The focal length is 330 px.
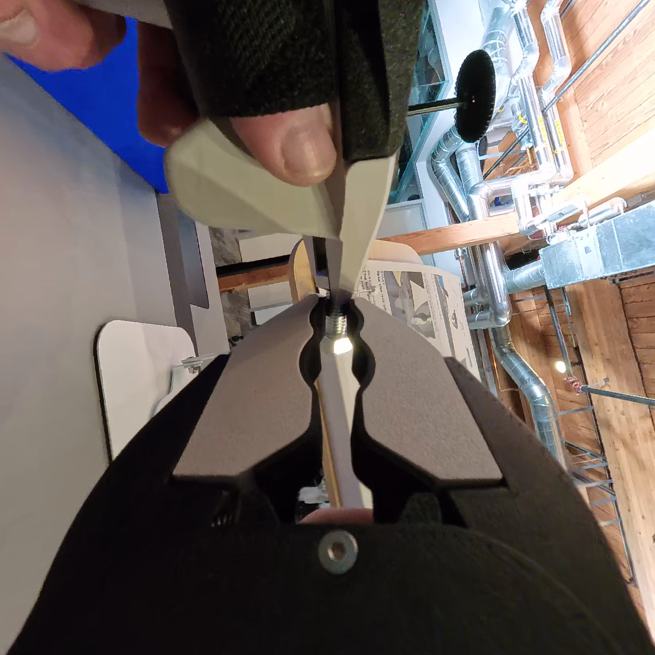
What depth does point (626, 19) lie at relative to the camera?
1.83 meters

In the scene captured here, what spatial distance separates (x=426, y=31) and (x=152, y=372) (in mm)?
5082

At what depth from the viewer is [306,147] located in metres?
0.08

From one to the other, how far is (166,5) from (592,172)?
2.98m

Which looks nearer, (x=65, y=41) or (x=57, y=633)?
(x=57, y=633)

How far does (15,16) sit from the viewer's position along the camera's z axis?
0.218 ft

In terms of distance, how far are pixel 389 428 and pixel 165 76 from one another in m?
0.12

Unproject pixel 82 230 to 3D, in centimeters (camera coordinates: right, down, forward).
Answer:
(-19.2, -7.7, 26.5)

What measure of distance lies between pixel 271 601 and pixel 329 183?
0.09m

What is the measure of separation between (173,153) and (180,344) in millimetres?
340

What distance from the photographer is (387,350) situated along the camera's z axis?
9.7 centimetres

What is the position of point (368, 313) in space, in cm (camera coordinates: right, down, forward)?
(1.4, -0.5, 11.4)

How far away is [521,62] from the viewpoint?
2.52m

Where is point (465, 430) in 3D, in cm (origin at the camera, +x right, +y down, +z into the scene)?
(3.1, 2.3, 7.3)

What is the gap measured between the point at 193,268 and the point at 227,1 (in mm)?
460

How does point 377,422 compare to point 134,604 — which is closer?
point 134,604

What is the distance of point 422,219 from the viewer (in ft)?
13.72

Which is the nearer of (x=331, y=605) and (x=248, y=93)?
(x=331, y=605)

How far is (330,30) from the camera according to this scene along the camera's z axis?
7.1 cm

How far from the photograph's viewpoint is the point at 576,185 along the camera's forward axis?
2.33 metres

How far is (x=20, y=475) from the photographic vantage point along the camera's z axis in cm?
18.2
